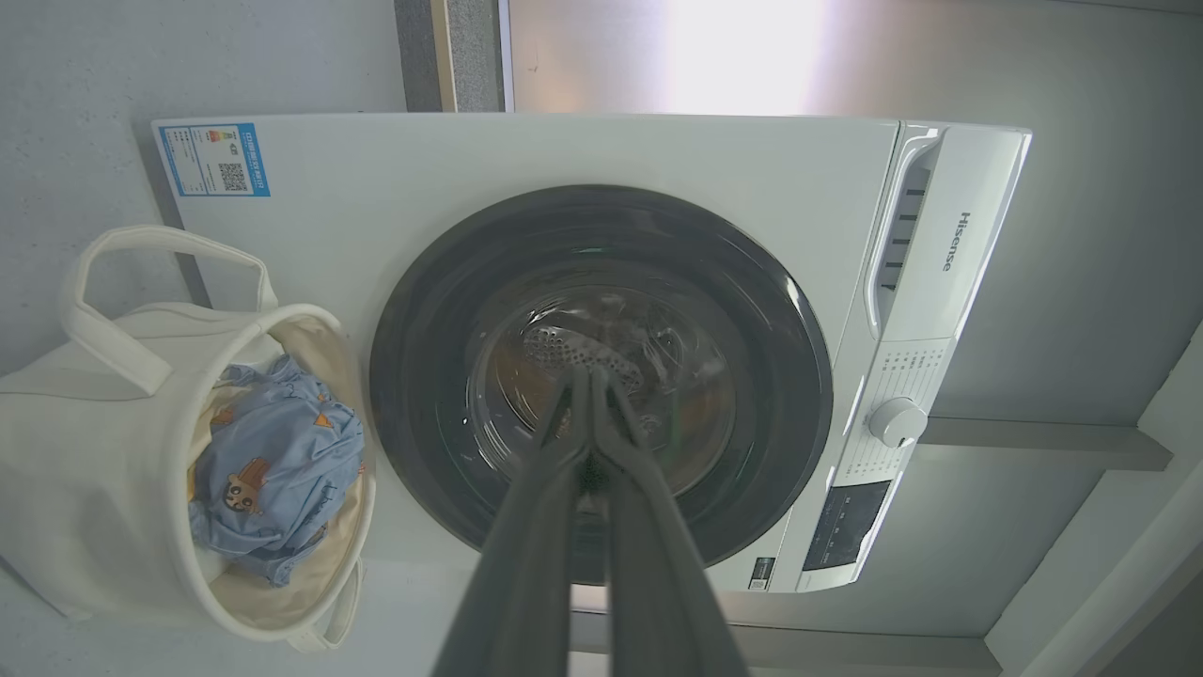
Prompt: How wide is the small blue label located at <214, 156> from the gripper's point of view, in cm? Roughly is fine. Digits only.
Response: 6

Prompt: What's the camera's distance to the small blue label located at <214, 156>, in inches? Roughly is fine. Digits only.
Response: 16

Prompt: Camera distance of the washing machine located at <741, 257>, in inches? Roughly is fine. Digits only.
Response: 15

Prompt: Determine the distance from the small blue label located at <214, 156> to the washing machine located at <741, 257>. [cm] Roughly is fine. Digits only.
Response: 48

